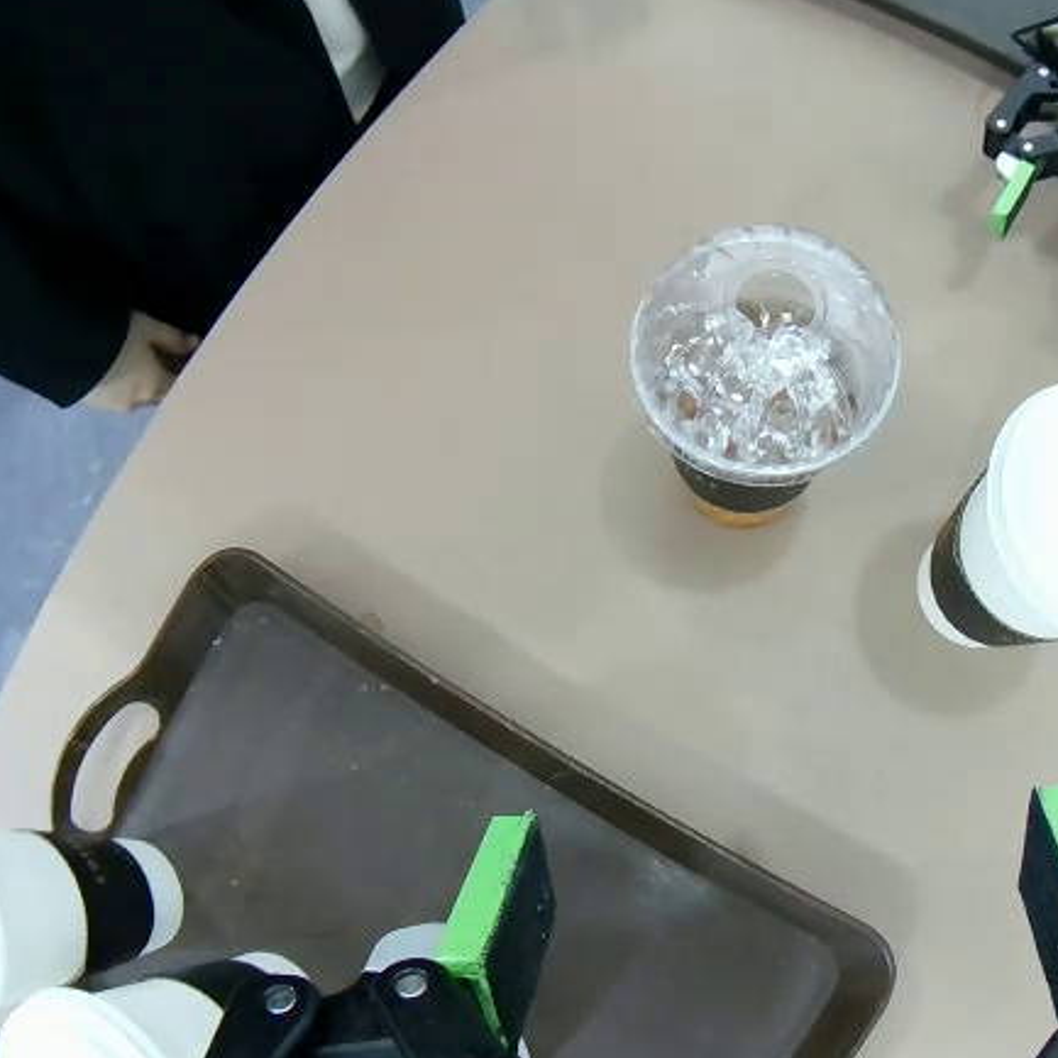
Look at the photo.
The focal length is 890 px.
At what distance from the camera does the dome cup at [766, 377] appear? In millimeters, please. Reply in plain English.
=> Its depth is about 267 mm.
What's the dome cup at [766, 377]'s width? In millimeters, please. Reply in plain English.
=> My estimate is 89 mm.
